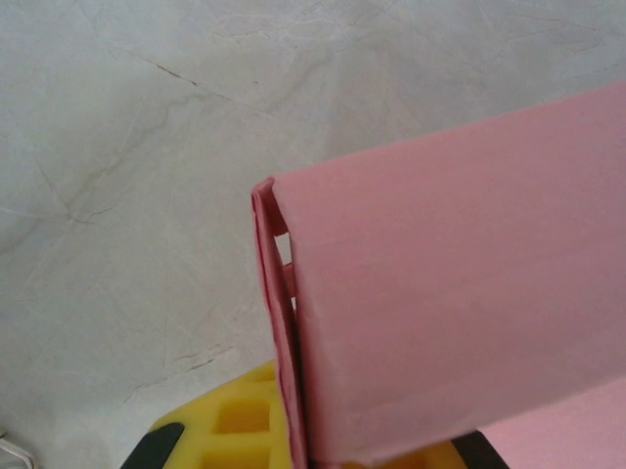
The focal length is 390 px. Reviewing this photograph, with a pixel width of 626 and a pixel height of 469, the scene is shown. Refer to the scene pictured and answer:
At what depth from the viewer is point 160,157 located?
0.484ft

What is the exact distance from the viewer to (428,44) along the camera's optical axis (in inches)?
7.19

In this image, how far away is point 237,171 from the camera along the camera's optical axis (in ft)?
0.50

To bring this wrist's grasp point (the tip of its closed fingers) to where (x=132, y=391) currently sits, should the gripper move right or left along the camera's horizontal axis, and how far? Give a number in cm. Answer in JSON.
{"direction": "left", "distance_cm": 6.1}

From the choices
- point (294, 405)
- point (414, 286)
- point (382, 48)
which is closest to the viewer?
point (294, 405)

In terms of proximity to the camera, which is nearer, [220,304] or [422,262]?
[422,262]

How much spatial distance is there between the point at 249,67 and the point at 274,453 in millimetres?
149

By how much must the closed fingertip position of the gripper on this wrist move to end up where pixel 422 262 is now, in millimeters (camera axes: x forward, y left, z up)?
(19, -33, 27)

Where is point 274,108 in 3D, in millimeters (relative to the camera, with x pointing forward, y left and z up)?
(161, 14, 53)

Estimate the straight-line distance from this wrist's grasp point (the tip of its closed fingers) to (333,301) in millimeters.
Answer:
21

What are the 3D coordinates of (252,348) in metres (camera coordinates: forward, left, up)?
(0.142, 0.020, -0.042)

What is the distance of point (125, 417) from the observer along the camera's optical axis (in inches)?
5.09

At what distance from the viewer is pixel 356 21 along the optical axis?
6.96 inches

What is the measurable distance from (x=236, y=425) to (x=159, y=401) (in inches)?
2.92

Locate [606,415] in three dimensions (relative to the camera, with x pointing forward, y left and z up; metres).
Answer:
(0.155, -0.122, -0.073)

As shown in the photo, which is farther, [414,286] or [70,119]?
[70,119]

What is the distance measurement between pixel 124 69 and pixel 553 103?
0.20m

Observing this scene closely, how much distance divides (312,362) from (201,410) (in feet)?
0.09

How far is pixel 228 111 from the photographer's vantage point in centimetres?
15.6

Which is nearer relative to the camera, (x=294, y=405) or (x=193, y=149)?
(x=294, y=405)

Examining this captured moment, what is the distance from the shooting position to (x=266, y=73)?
0.16m

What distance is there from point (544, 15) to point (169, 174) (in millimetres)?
208

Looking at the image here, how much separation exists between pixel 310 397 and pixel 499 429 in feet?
0.36

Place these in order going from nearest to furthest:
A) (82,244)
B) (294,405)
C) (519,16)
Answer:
(294,405)
(82,244)
(519,16)

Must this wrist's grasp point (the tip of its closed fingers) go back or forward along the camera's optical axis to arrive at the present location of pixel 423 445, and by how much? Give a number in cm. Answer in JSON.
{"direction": "back", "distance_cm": 3.5}

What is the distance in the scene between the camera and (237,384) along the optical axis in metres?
0.08

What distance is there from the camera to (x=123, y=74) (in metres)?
0.15
